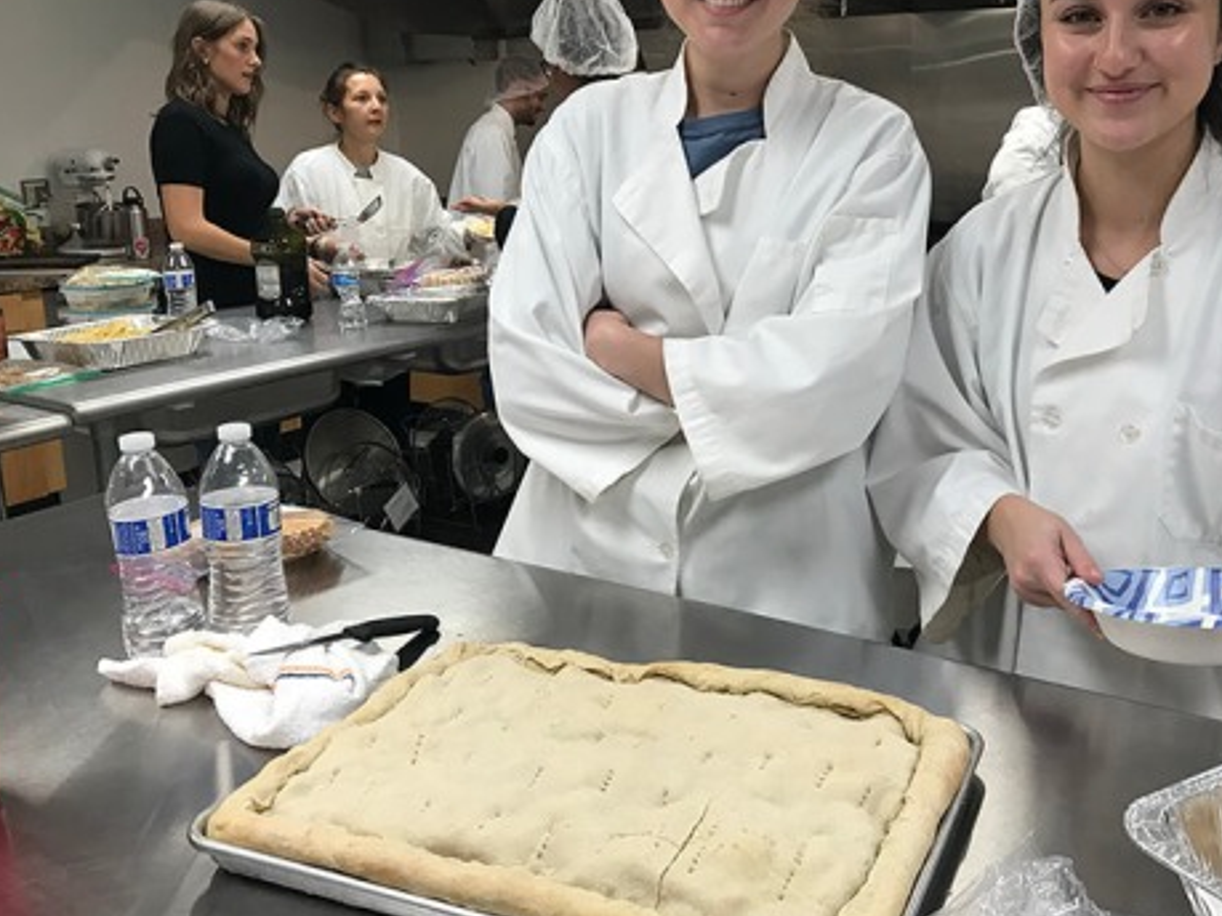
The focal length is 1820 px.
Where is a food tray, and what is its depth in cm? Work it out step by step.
Location: (113, 350)
Edge pixels: (25, 347), (201, 342)
Size in the image = √((201 - 25)² + (347 - 342)²) = 176 px
True size ≈ 29.3 cm
Distance = focal length · true size / size in the image = 1820 · 29.3 / 176 = 303.0 cm
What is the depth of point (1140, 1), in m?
1.712
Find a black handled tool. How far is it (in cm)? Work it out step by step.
Location: (376, 632)
Edge pixels: (246, 653), (437, 632)
Size in the image = √((437 - 246)² + (653 - 632)²) = 192 px
True size ≈ 17.7 cm
Distance = focal length · true size / size in the image = 1820 · 17.7 / 192 = 167.8 cm
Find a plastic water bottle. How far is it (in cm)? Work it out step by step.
Location: (150, 547)
Edge pixels: (137, 432), (158, 653)
Size in the image = √((158 - 137)² + (653 - 432)²) = 222 px
True size ≈ 20.8 cm
Distance = focal length · true size / size in the image = 1820 · 20.8 / 222 = 170.5 cm
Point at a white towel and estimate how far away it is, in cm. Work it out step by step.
Location: (262, 680)
Edge pixels: (97, 669), (390, 677)
Size in the image = √((390 - 97)² + (677 - 669)²) = 293 px
True size ≈ 25.1 cm
Distance = focal length · true size / size in the image = 1820 · 25.1 / 293 = 155.9 cm
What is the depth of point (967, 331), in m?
1.916
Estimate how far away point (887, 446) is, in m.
1.924
